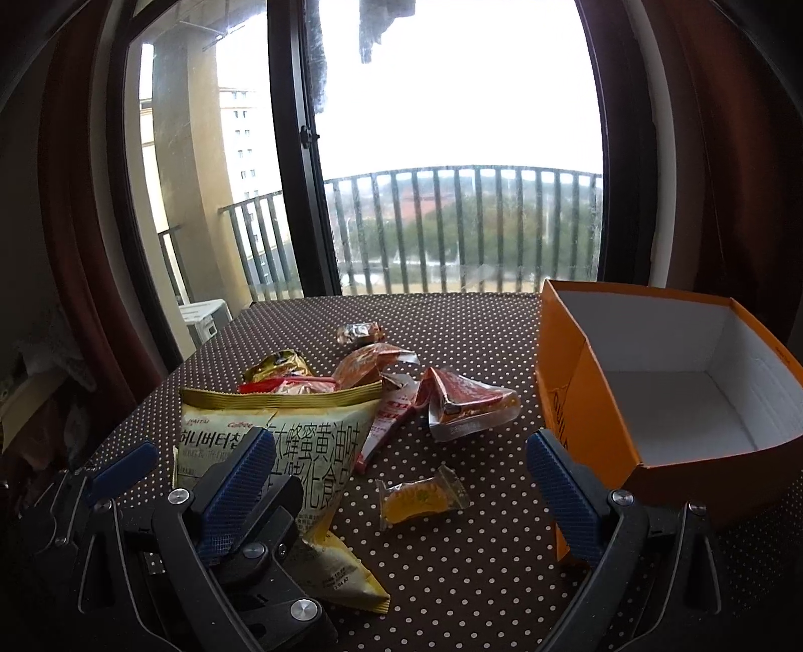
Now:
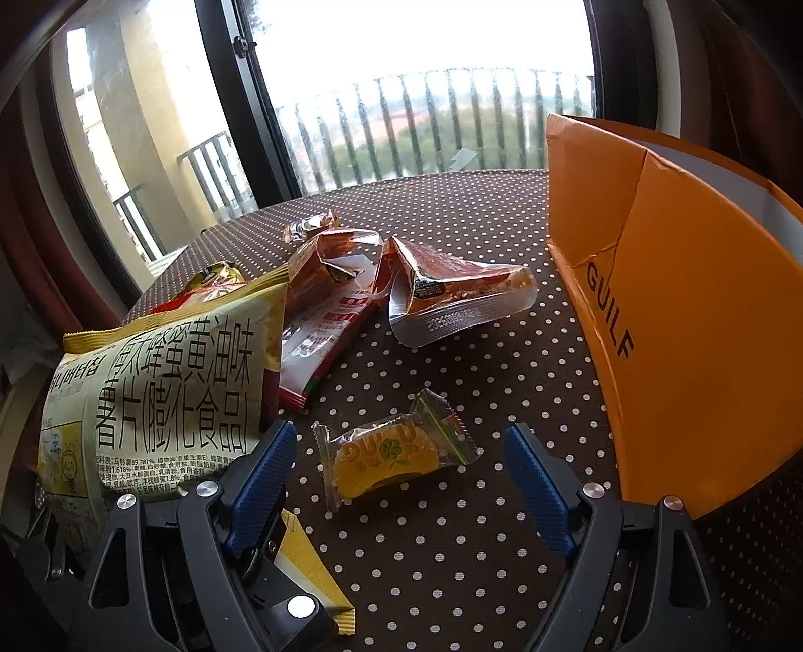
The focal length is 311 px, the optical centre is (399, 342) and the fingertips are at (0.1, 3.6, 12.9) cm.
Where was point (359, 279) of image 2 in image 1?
[403, 390]
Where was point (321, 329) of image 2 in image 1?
[376, 421]
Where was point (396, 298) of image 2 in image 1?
[432, 411]
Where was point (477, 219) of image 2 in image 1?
[488, 345]
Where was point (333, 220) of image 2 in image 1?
[379, 331]
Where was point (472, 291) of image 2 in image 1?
[477, 410]
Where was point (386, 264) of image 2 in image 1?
[425, 386]
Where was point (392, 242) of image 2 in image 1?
[429, 371]
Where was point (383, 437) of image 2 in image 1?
[418, 488]
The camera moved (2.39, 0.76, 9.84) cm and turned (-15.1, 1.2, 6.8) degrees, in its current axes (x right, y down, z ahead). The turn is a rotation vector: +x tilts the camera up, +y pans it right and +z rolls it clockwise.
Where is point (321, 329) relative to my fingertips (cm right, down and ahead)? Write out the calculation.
Same point in image 1: (376, 421)
Lens distortion: small
With the camera's turn undone = (376, 421) rotated by (15.1, -1.2, -6.8) degrees = (375, 340)
Disparity in x = 375 - 321 = 54 px
Pixels from centre = 375 - 399 = -24 px
Depth = (focal length * move right - pixels from centre * move ahead) / disparity = (311 * 2.39 - (-24) * 9.84) / 54 = (743.29 - (-236.16)) / 54 = 979.45 / 54 = 18.1 cm
Right of the camera = (x - centre x) * depth / focal length = (321 - 399) * 18.1 / 311 = -4.5 cm
Down from the camera = (y - centre y) * depth / focal length = (329 - 342) * 18.1 / 311 = -0.8 cm
From the fingertips = (right, down, depth) - fingertips = (-4.5, -0.8, 18.1) - (0.1, 3.6, 12.9) = (-4.6, -4.4, 5.2) cm
Between the fingers? no
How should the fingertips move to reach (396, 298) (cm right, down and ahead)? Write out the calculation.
Same point in image 1: (432, 411)
Lens distortion: small
With the camera's turn undone = (432, 411) rotated by (15.1, -1.2, -6.8) degrees = (428, 324)
Disparity in x = 428 - 396 = 32 px
Pixels from centre = 428 - 399 = 29 px
Depth = (focal length * move right - pixels from centre * move ahead) / disparity = (311 * 2.39 - 29 * 9.84) / 32 = (743.29 - 285.36) / 32 = 457.93 / 32 = 14.3 cm
Right of the camera = (x - centre x) * depth / focal length = (396 - 399) * 14.3 / 311 = -0.1 cm
Down from the camera = (y - centre y) * depth / focal length = (298 - 342) * 14.3 / 311 = -2.0 cm
From the fingertips = (right, down, depth) - fingertips = (-0.1, -2.0, 14.3) - (0.1, 3.6, 12.9) = (-0.2, -5.6, 1.4) cm
Between the fingers? no
